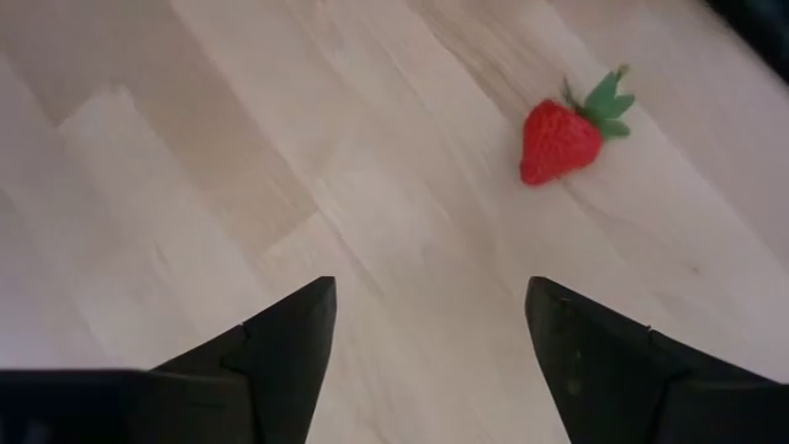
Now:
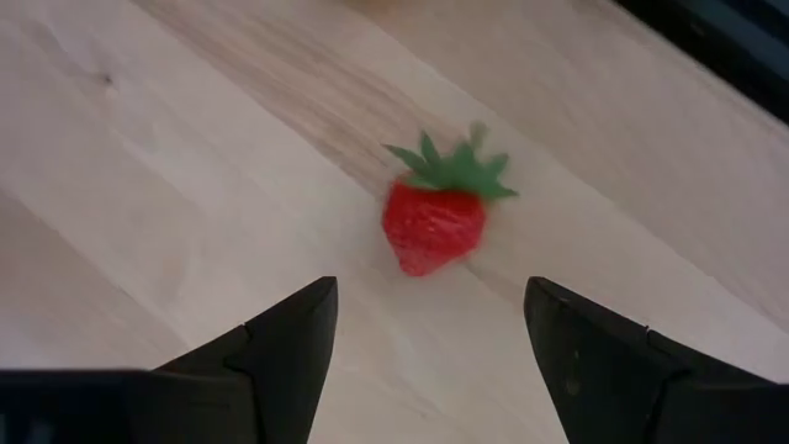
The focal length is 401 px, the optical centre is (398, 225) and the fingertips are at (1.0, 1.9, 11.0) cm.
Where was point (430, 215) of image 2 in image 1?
[564, 127]
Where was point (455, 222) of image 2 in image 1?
[581, 138]
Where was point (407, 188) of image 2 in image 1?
[551, 102]
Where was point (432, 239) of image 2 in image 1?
[559, 147]
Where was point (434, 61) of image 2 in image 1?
[582, 34]
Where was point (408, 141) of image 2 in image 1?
[545, 86]
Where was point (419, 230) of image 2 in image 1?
[551, 137]
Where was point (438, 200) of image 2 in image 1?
[575, 117]
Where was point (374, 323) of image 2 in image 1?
[484, 221]
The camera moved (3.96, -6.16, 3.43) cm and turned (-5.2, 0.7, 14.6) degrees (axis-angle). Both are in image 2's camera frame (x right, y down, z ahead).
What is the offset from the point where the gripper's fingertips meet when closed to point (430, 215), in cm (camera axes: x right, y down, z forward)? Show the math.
Same point in image 1: (564, 127)
Lens distortion: small
With the camera's turn undone = (564, 127) rotated by (5.2, -0.7, -14.6) degrees = (528, 49)
Parallax in y = 49 - 215 = -166 px
Pixels from centre = 49 - 225 = -176 px
Depth = (focal length · move down - pixels from centre · move ahead) / parallax = (401 · (-6.16) - (-176) · 3.43) / (-166) = (-2470.16 - (-603.68)) / (-166) = -1866.48 / (-166) = 11.2 cm
Right of the camera = (x - centre x) · depth / focal length = (430 - 398) · 11.2 / 401 = 0.9 cm
Down from the camera = (y - centre y) · depth / focal length = (215 - 225) · 11.2 / 401 = -0.3 cm
Offset = (right, down, depth) - fingertips = (0.9, -0.3, 11.2) - (1.0, 1.9, 11.0) = (-0.1, -2.2, 0.2) cm
Would the fingertips close on that exact spot? no
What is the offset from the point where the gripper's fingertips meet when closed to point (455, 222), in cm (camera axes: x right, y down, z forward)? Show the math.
Same point in image 1: (581, 138)
Lens distortion: small
With the camera's turn undone = (581, 138) rotated by (5.2, -0.7, -14.6) degrees = (547, 56)
Parallax in y = 56 - 222 = -166 px
Pixels from centre = 56 - 225 = -169 px
Depth = (focal length · move down - pixels from centre · move ahead) / parallax = (401 · (-6.16) - (-169) · 3.43) / (-166) = (-2470.16 - (-579.67)) / (-166) = -1890.49 / (-166) = 11.4 cm
Right of the camera = (x - centre x) · depth / focal length = (455 - 398) · 11.4 / 401 = 1.6 cm
Down from the camera = (y - centre y) · depth / focal length = (222 - 225) · 11.4 / 401 = -0.1 cm
Offset = (right, down, depth) - fingertips = (1.6, -0.1, 11.4) - (1.0, 1.9, 11.0) = (0.6, -2.0, 0.4) cm
Would the fingertips close on that exact spot? maybe
